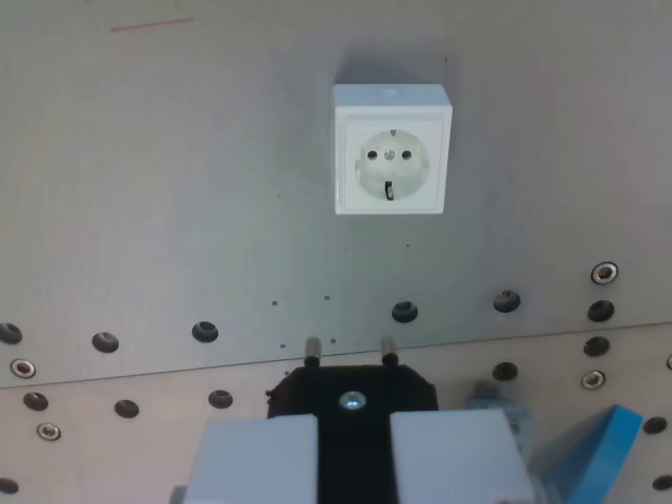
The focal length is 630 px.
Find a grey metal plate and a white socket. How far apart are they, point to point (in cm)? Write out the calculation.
Grey metal plate: at (166, 205), depth: about 40.3 cm
White socket: at (391, 128), depth: about 32.9 cm
Offset across the image: about 14.0 cm
Depth offset = 40.3 - 32.9 = 7.4 cm
Total distance = sqrt(offset across the image^2 + depth offset^2) = sqrt(14.0^2 + 7.4^2) = 15.8 cm
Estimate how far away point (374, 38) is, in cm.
35.7
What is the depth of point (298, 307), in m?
0.439
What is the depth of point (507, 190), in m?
0.399
